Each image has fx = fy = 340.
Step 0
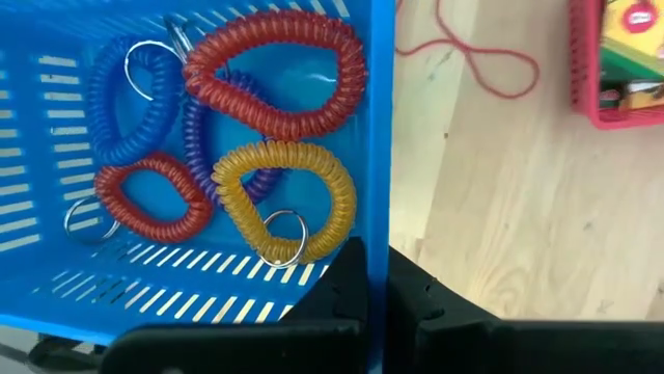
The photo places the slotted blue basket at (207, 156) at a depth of 195 mm.
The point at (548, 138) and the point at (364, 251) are 239 mm apart.
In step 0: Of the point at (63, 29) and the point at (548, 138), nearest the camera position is the point at (63, 29).
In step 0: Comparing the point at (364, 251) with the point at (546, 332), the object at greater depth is the point at (364, 251).
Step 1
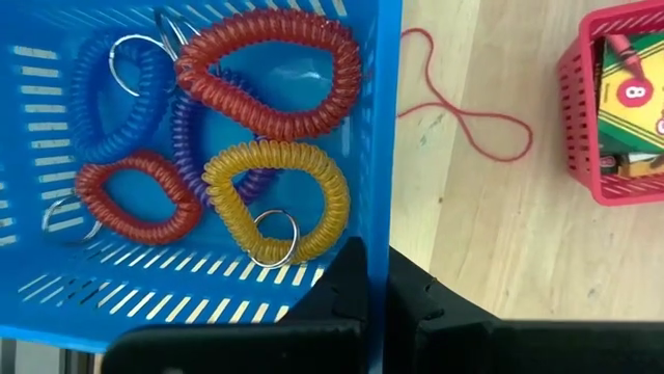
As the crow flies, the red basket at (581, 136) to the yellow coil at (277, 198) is 197 mm.
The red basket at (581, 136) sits 214 mm from the camera.
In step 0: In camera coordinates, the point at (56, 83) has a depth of 199 mm.
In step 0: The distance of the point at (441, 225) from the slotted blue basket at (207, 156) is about 197 mm.
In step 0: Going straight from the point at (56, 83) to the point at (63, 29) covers 32 mm.
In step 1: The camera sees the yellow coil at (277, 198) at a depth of 203 mm.
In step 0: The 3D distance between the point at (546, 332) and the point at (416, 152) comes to 258 mm.
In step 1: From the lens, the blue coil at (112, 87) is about 207 mm away.
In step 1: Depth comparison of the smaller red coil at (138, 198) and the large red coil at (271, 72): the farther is the smaller red coil.
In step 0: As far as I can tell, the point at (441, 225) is 290 mm from the camera.
